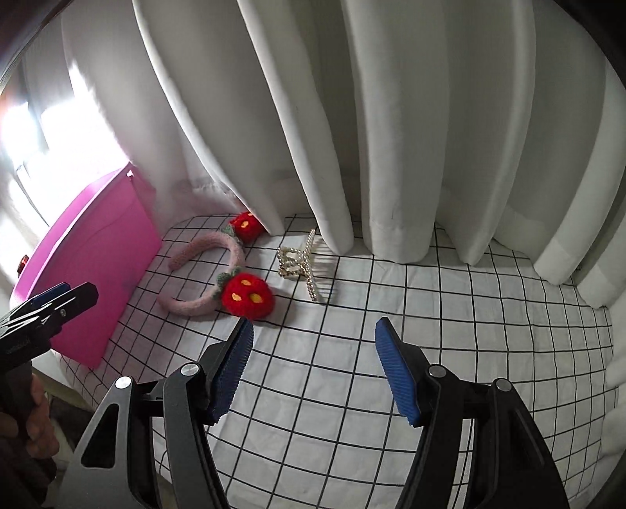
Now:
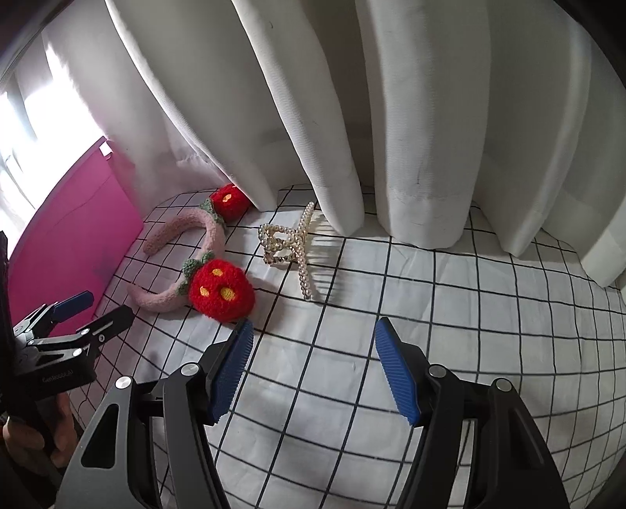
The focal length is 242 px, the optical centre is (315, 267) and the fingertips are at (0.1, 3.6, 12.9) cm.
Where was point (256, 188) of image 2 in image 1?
[269, 216]
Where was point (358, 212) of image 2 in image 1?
[349, 237]
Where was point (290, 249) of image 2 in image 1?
[299, 265]
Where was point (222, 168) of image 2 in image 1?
[241, 199]
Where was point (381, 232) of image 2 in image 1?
[366, 252]
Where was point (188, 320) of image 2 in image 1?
[219, 321]
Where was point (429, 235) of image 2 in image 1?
[402, 253]
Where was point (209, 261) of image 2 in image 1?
[238, 274]
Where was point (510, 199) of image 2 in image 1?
[464, 222]
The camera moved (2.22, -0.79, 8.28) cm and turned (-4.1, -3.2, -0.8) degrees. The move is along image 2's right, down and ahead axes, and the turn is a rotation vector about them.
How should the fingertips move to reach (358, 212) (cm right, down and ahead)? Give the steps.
In image 1: (349, 237)
Lens distortion: small
Corrected for the turn = (349, 237) rotated by (4.1, 3.2, 0.8) degrees = (364, 219)
Disparity in y = 219 - 212 = 7 px, too small to triangulate
Estimated depth ~ 23.4 cm
Right of the camera ~ 4.3 cm
Down from the camera ~ -5.5 cm
From the fingertips = (right, down, depth) - fingertips = (4.3, -5.5, 23.4) - (0.1, 3.6, 12.9) = (4.2, -9.1, 10.5) cm
Is that point where the fingertips would close? no
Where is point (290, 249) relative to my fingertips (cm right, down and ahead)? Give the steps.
In image 1: (299, 265)
Lens distortion: small
Corrected for the turn = (299, 265) rotated by (4.1, 3.2, 0.8) degrees = (313, 248)
Disparity in x = 313 - 290 = 23 px
Pixels from centre = 313 - 315 = -2 px
Depth = (focal length * move right - pixels from centre * move ahead) / disparity = (242 * 2.22 - (-2) * 8.28) / 23 = (537.24 - (-16.56)) / 23 = 553.8 / 23 = 24.1 cm
Right of the camera = (x - centre x) * depth / focal length = (290 - 315) * 24.1 / 242 = -2.5 cm
Down from the camera = (y - centre y) * depth / focal length = (249 - 267) * 24.1 / 242 = -1.8 cm
From the fingertips = (right, down, depth) - fingertips = (-2.5, -1.8, 24.1) - (0.1, 3.6, 12.9) = (-2.6, -5.4, 11.2) cm
Is that point where the fingertips would close? no
